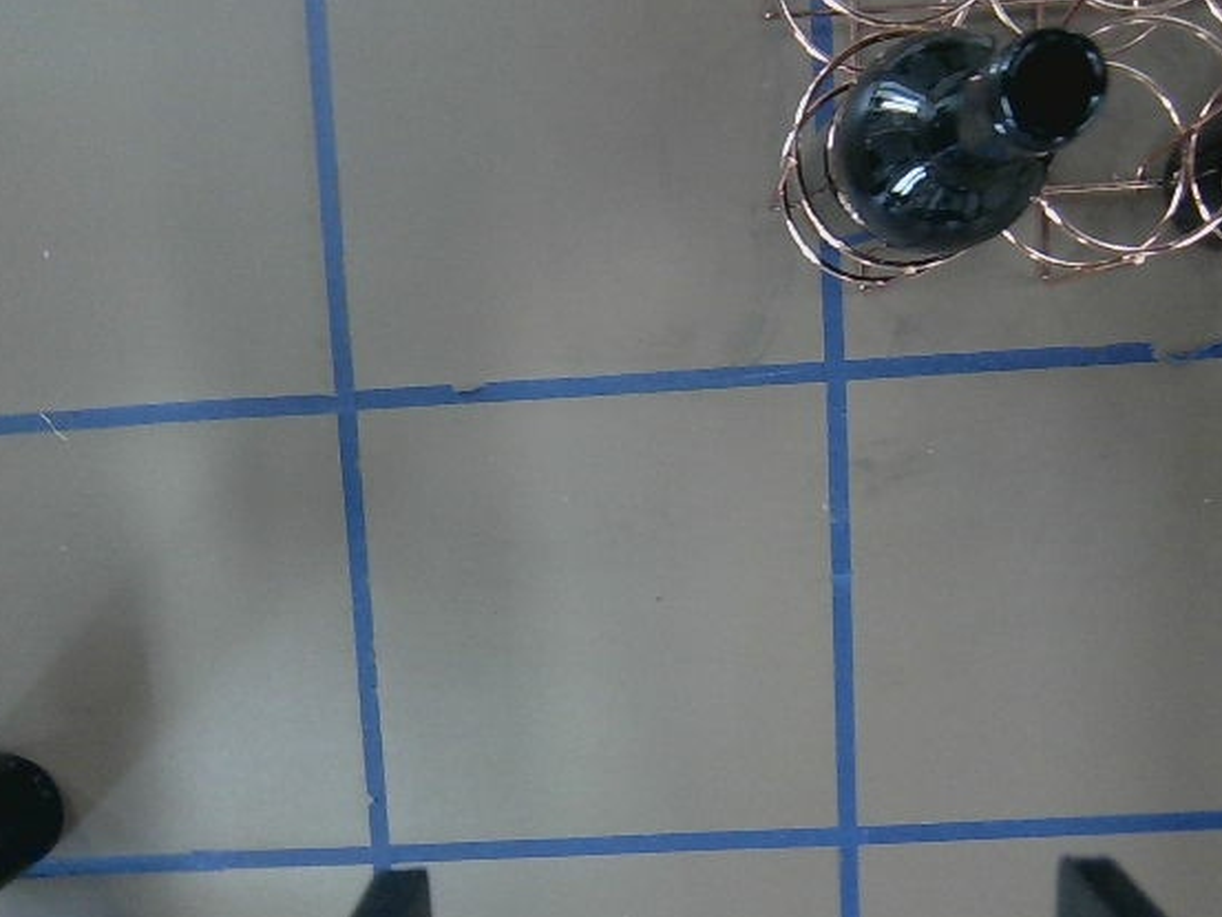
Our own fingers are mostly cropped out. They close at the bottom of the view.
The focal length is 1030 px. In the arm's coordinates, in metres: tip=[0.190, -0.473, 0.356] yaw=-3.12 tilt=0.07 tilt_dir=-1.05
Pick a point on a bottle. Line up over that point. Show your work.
Bottle: at (949, 131)
Going straight down, the gripper lands at: (712, 589)
Error right in the picture ≈ 0.070 m
Error up in the picture ≈ 0.161 m
Picture right, in the arm's axes = (cos(yaw), sin(yaw)) = (cos(-3.12), sin(-3.12)) = (-1.000, -0.022)
Picture up, in the arm's axes = (-sin(yaw), cos(yaw)) = (0.022, -1.000)
Move = error right × picture right + error up × picture up = 0.070 × (-1.000, -0.022) + 0.161 × (0.022, -1.000) = (-0.066, -0.163) m
Goal = tip + move = (0.190, -0.473) + (-0.066, -0.163) = (0.124, -0.636) m
Length of the move = √((-0.066)² + (-0.163)²) = 0.176 m
Lined up before moving (within 0.02 m)? 0.176 ≥ 0.02, so no
